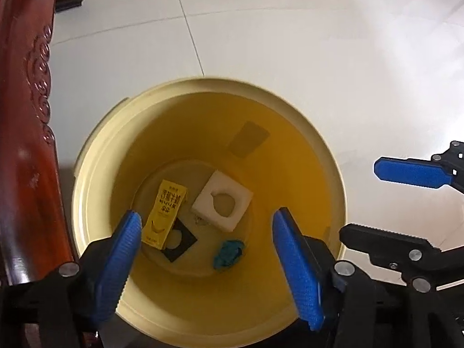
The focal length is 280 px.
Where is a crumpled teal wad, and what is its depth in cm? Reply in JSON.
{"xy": [228, 253], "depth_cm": 46.5}
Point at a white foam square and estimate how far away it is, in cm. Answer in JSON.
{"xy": [222, 200], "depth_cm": 48.2}
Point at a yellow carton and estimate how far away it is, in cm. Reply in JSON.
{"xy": [166, 212], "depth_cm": 46.5}
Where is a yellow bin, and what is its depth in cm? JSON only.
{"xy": [97, 169], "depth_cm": 26.7}
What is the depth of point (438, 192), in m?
0.621
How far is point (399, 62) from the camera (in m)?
0.731
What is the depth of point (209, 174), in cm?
50.0
